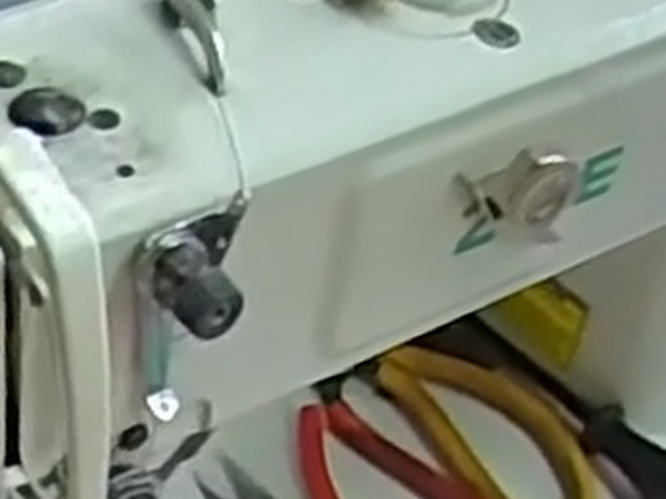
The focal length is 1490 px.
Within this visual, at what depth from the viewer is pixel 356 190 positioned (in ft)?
1.186

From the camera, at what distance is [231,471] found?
1.789ft

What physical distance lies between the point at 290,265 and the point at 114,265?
54 mm

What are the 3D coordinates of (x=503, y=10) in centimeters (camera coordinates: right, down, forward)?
(4.5, -6.3, 39.5)

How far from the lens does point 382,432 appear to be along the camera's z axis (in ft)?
1.861

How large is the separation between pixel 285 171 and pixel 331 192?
0.99 inches

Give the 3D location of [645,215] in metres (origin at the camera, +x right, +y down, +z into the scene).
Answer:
(0.094, -0.010, 0.459)

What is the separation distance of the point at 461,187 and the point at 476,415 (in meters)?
0.210

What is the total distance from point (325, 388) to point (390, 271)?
0.192m

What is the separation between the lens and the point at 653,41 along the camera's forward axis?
0.402 m

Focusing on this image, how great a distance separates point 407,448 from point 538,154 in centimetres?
19.9

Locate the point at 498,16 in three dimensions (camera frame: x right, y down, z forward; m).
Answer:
(0.043, -0.061, 0.392)

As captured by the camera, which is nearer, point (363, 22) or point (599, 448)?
point (363, 22)

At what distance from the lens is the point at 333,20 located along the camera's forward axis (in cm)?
38.2

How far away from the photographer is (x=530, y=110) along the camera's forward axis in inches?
15.12

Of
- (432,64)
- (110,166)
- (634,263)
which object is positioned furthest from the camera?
(634,263)

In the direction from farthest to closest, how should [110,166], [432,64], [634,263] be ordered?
[634,263], [432,64], [110,166]

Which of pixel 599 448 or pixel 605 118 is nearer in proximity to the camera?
pixel 605 118

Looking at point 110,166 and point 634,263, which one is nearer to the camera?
point 110,166

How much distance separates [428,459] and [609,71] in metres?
0.209

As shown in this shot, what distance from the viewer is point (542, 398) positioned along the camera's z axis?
1.904 ft

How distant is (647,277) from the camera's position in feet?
1.781

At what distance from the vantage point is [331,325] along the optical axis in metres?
0.390
